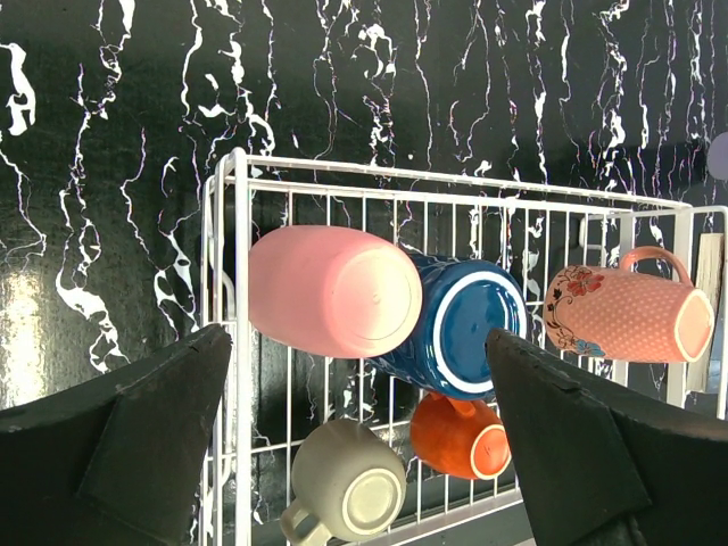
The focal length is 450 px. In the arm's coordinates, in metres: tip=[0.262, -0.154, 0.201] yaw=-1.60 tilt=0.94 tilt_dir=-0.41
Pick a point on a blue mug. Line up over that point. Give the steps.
Blue mug: pixel (471, 296)
Spot straight below the gripper: (305, 317)
Error right in the picture ~ 0.102 m
Error up in the picture ~ 0.007 m
Picture right, in the arm's axes = (cos(yaw), sin(yaw)) = (cos(-1.60), sin(-1.60)) = (-0.029, -1.000)
Picture up, in the arm's axes = (-sin(yaw), cos(yaw)) = (1.000, -0.029)
Move = error right * picture right + error up * picture up = 0.102 * (-0.029, -1.000) + 0.007 * (1.000, -0.029) = (0.004, -0.102) m
Goal = tip + move = (0.262, -0.154) + (0.004, -0.102) = (0.266, -0.256) m
Distance to move = sqrt(0.004**2 + (-0.102)**2) = 0.102 m
Lined up to begin with (within 0.02 m)? 0.102 >= 0.02, so no
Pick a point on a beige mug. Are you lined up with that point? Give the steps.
Beige mug: pixel (347, 477)
Spot straight below the gripper: (305, 317)
Error right in the picture ~ 0.042 m
Error up in the picture ~ -0.100 m
Picture right, in the arm's axes = (cos(yaw), sin(yaw)) = (cos(-1.60), sin(-1.60)) = (-0.029, -1.000)
Picture up, in the arm's axes = (-sin(yaw), cos(yaw)) = (1.000, -0.029)
Move = error right * picture right + error up * picture up = 0.042 * (-0.029, -1.000) + (-0.100) * (1.000, -0.029) = (-0.101, -0.039) m
Goal = tip + move = (0.262, -0.154) + (-0.101, -0.039) = (0.161, -0.193) m
Distance to move = sqrt((-0.101)**2 + (-0.039)**2) = 0.108 m
Lined up (within 0.02 m)? 0.108 >= 0.02, so no
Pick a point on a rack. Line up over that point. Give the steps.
Rack: pixel (514, 224)
Spot straight below the gripper: (305, 317)
Error right in the picture ~ 0.264 m
Error up in the picture ~ 0.067 m
Picture right, in the arm's axes = (cos(yaw), sin(yaw)) = (cos(-1.60), sin(-1.60)) = (-0.029, -1.000)
Picture up, in the arm's axes = (-sin(yaw), cos(yaw)) = (1.000, -0.029)
Move = error right * picture right + error up * picture up = 0.264 * (-0.029, -1.000) + 0.067 * (1.000, -0.029) = (0.059, -0.266) m
Goal = tip + move = (0.262, -0.154) + (0.059, -0.266) = (0.321, -0.420) m
Distance to move = sqrt(0.059**2 + (-0.266)**2) = 0.272 m
Lined up to begin with (within 0.02 m)? 0.272 >= 0.02, so no
